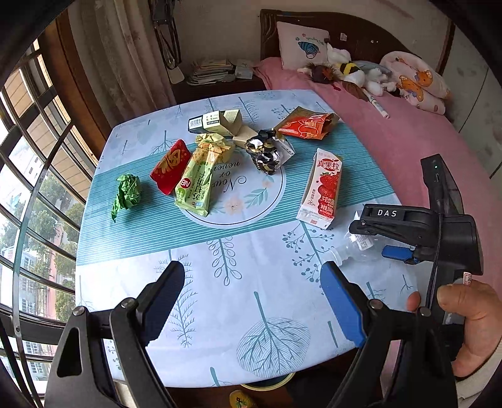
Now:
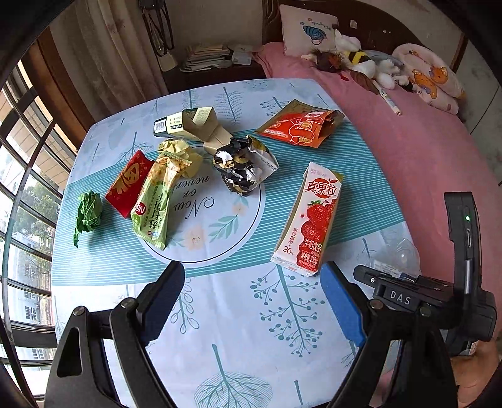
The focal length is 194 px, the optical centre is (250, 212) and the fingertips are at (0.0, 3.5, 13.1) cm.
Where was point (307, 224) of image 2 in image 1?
[321, 186]
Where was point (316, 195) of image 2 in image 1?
[325, 169]
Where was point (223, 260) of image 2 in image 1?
[258, 220]
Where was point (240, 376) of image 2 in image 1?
[280, 320]
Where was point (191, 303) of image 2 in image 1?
[234, 256]
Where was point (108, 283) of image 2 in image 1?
[149, 251]
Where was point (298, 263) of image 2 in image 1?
[319, 212]
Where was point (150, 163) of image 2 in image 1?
[188, 151]
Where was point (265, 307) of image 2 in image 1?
[296, 255]
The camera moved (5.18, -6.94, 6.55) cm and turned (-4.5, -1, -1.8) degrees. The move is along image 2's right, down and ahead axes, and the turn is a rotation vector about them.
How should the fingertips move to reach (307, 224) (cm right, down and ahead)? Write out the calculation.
In image 1: (321, 186)
Lens distortion: small
Corrected for the turn = (321, 186) rotated by (4.5, 1, 1.8) degrees = (327, 172)
Parallax in y = 172 - 224 = -52 px
Pixels from centre = 172 - 212 = -40 px
Depth = (focal length × move down - pixels from centre × move ahead) / parallax = (194 × (-6.94) - (-40) × 6.55) / (-52) = (-1346.36 - (-262)) / (-52) = -1084.36 / (-52) = 20.9 cm
Right of the camera ≈ 6.4 cm
Down from the camera ≈ 1.4 cm
From the fingertips = (right, down, depth) - fingertips = (6.4, 1.4, 20.9) - (0.0, 3.5, 13.1) = (6.4, -2.1, 7.8) cm
Between the fingers? no
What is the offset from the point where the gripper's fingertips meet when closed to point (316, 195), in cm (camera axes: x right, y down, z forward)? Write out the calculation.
In image 1: (325, 169)
Lens distortion: too large to triangulate
Depth by eye ≈ 22.2 cm
Right of the camera ≈ 7.9 cm
Down from the camera ≈ -2.0 cm
From the fingertips = (right, down, depth) - fingertips = (7.9, -2.0, 22.2) - (0.0, 3.5, 13.1) = (7.9, -5.5, 9.1) cm
Between the fingers? no
